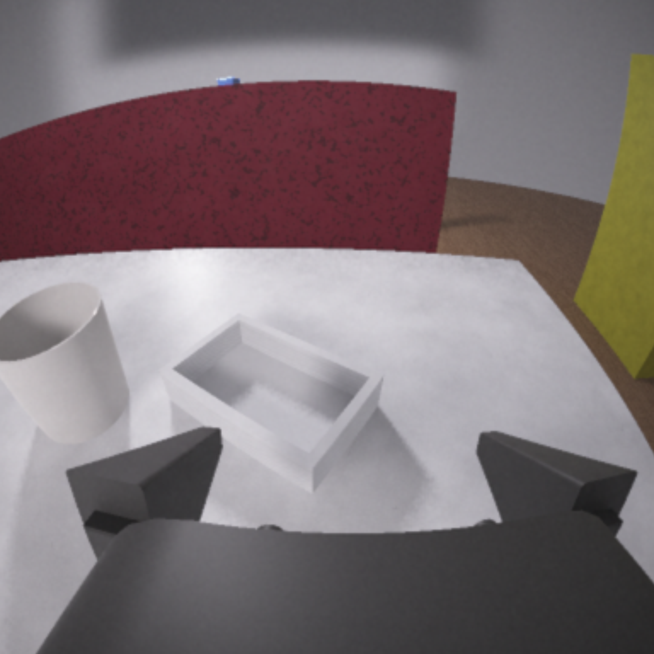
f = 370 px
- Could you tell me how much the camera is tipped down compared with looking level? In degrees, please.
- 37 degrees
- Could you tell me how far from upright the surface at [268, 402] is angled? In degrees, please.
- 90 degrees
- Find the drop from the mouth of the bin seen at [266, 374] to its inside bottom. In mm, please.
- 17 mm
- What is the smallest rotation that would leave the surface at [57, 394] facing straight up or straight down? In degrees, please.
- 86 degrees
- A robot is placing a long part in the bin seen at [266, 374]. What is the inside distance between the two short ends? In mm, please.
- 86 mm
